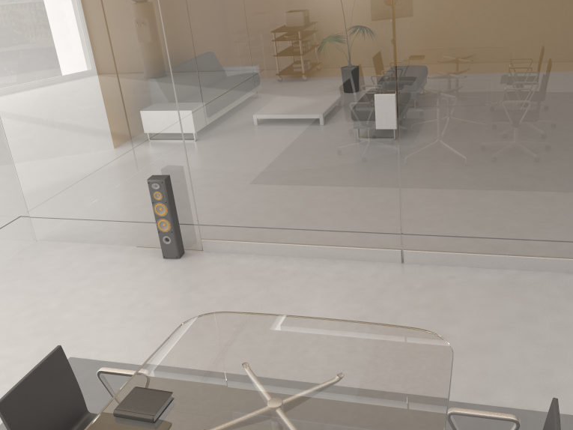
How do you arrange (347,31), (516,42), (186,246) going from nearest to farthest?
(516,42)
(347,31)
(186,246)

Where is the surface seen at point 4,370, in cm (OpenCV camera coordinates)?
(-181, 100, 436)

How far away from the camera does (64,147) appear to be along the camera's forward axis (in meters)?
5.73

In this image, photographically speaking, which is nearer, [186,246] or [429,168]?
[429,168]

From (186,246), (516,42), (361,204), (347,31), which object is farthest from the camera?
(186,246)

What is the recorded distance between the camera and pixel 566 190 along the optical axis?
4465 mm

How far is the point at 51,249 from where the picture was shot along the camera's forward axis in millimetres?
6061

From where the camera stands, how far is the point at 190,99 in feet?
16.9

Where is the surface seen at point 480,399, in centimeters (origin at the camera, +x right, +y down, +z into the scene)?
(106, 101, 356)

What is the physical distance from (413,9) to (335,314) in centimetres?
209

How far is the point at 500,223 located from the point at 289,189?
1.61 metres

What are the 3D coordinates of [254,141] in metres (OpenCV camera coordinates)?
(-0.24, -0.56, 5.11)

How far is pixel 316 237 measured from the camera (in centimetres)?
526

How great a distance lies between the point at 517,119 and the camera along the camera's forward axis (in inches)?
173

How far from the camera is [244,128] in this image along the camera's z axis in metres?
5.09

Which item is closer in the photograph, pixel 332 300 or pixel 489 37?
pixel 489 37

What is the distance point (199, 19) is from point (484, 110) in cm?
212

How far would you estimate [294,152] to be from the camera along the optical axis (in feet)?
16.5

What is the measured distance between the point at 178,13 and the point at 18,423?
124 inches

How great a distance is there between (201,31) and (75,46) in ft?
3.62

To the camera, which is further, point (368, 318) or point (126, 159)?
point (126, 159)

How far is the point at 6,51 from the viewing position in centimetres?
552

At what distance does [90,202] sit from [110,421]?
3517 millimetres
